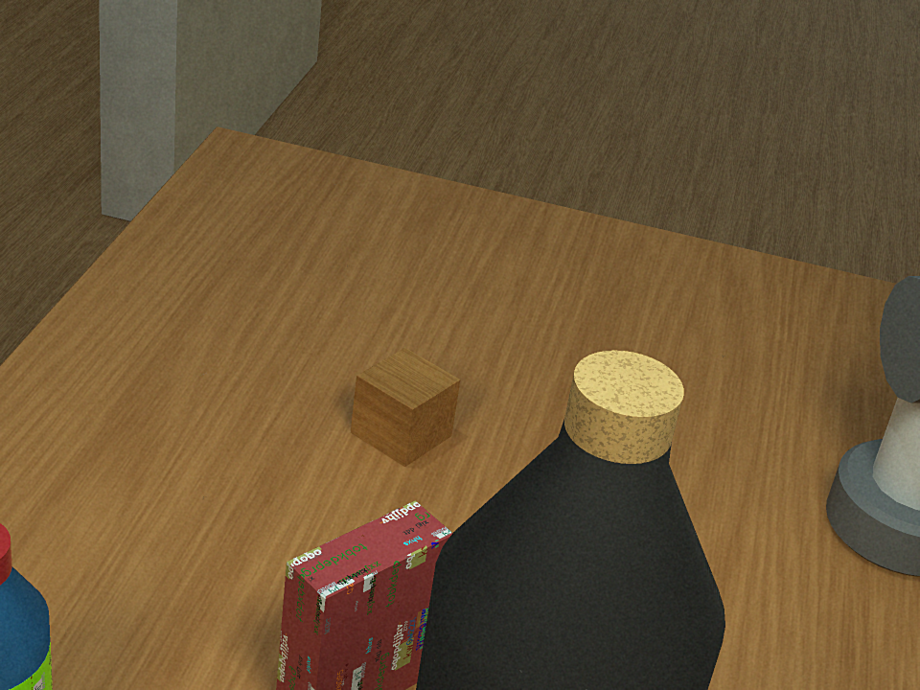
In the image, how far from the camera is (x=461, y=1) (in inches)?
143.96

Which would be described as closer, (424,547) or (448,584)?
(448,584)

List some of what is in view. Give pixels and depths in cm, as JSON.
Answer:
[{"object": "cube", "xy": [404, 406], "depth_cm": 83.6}]

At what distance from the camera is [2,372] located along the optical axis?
34.70 inches

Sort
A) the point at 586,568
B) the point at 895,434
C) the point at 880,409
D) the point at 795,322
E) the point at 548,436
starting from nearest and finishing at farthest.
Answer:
1. the point at 586,568
2. the point at 895,434
3. the point at 548,436
4. the point at 880,409
5. the point at 795,322

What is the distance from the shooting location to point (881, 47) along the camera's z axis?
3753 mm

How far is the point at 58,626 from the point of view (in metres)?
0.725

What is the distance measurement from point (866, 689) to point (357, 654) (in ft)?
0.872

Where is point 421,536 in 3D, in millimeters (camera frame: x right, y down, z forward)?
(-17, 85, 672)

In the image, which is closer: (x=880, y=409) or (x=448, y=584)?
(x=448, y=584)

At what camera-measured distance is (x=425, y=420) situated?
0.850m

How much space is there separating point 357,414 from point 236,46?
1.968 meters

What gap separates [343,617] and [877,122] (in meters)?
2.965

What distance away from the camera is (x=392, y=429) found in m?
0.850

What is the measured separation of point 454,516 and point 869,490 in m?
0.230

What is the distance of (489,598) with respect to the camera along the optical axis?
42.4cm

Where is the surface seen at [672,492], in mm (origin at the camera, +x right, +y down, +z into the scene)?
(59, 41, 420)

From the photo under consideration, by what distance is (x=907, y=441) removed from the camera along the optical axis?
0.812m
